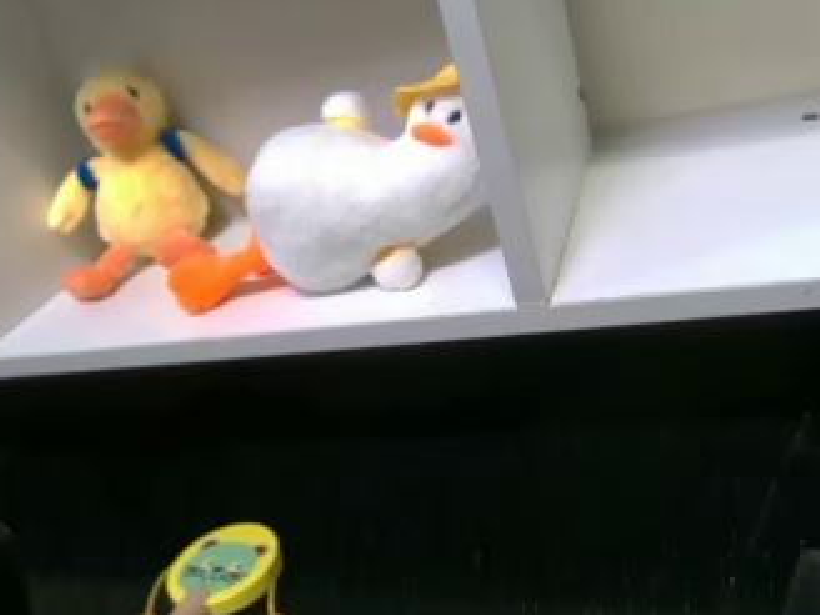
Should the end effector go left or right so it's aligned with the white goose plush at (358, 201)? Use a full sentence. To line up with the white goose plush at (358, 201), the gripper must shift left.
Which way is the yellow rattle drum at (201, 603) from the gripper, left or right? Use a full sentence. The yellow rattle drum at (201, 603) lies to the gripper's left.
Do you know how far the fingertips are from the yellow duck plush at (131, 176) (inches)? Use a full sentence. The yellow duck plush at (131, 176) sits 16.4 inches from the gripper's fingertips.
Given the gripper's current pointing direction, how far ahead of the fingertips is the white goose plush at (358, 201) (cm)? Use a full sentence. Counting only the direction the gripper points, the white goose plush at (358, 201) is ahead of the jaw tips by 25.4 centimetres.
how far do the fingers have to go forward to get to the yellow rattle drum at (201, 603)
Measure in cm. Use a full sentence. The yellow rattle drum at (201, 603) lies ahead of the gripper tips, along the gripper axis, by 15.6 centimetres.
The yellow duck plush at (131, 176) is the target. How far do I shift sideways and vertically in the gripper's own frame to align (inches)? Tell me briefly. You'd move 6.7 inches left and 3.5 inches down.
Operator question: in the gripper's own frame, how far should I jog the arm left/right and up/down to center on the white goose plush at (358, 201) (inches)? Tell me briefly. Move the gripper 1.2 inches left and 2.2 inches down.
